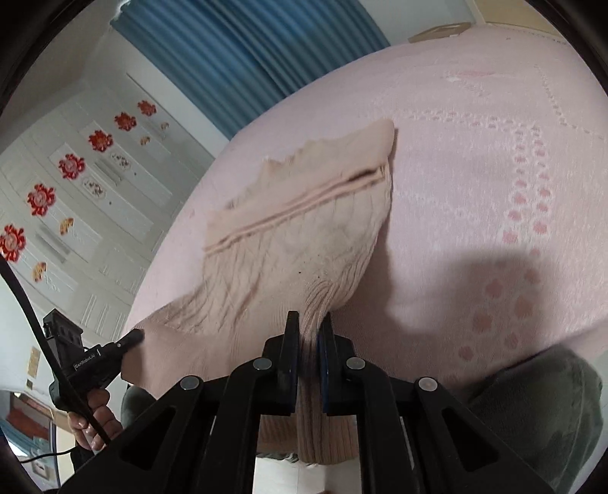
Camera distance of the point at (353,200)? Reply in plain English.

The point at (353,200) sits about 0.270 metres away.

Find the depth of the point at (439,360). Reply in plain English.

Looks like 0.130 metres.

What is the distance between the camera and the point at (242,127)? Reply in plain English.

2.143 metres or so.

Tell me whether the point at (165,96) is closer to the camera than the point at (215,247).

No.

